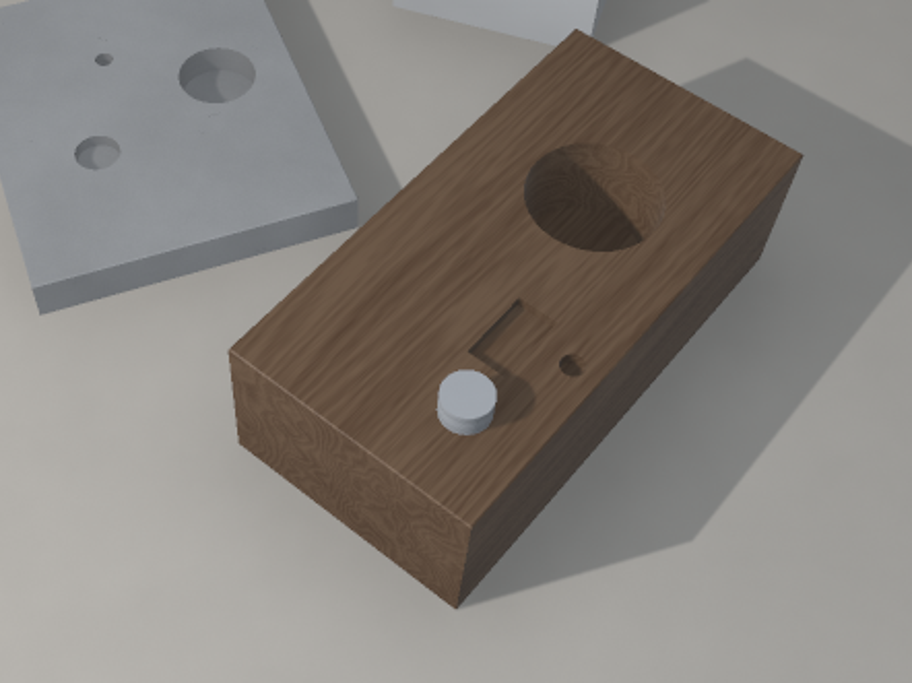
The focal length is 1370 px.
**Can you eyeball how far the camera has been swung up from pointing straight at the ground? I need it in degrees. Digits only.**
35

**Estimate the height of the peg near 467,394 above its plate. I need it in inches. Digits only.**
0.3

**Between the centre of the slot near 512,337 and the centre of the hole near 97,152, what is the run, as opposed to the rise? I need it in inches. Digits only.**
6.9

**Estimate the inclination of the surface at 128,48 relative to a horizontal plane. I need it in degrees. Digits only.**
0

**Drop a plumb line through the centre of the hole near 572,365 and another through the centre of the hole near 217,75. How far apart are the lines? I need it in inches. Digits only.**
7.7

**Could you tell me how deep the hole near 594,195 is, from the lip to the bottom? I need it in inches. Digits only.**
1.3

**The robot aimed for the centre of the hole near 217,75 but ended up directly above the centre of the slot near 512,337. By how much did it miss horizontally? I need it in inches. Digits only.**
7.0

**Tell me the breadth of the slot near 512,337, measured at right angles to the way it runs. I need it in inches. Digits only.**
0.6

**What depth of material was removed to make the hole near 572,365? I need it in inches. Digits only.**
0.2

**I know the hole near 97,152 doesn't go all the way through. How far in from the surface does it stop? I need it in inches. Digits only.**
0.2

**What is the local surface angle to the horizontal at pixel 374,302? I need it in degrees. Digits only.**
0

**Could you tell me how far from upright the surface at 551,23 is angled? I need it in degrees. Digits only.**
0

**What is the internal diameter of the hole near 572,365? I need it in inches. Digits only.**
0.3

